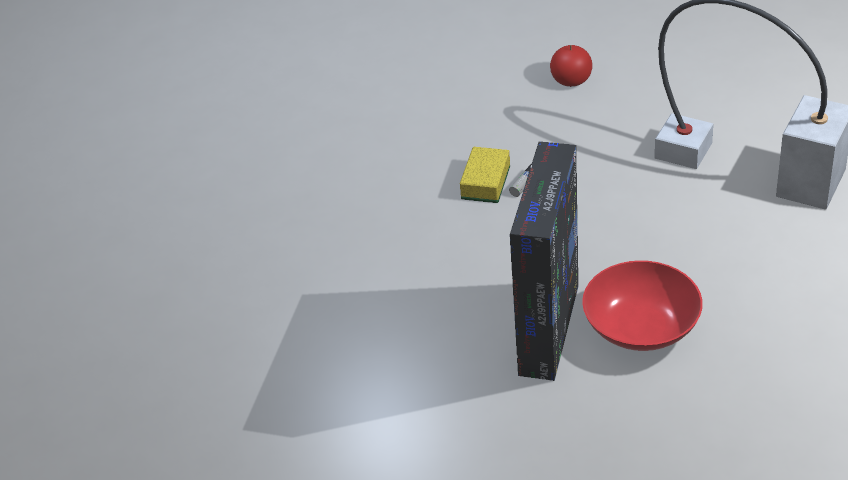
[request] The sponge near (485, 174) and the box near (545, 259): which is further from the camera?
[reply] the sponge
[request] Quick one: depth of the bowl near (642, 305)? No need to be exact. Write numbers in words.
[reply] seven feet
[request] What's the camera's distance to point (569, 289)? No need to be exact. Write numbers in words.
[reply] seven feet
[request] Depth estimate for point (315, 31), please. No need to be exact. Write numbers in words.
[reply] nine feet
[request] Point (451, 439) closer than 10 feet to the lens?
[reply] yes
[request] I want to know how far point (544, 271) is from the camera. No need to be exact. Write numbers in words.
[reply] six feet
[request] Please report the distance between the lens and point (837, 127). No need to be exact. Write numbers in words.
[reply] seven feet
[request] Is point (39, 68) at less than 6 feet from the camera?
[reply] no
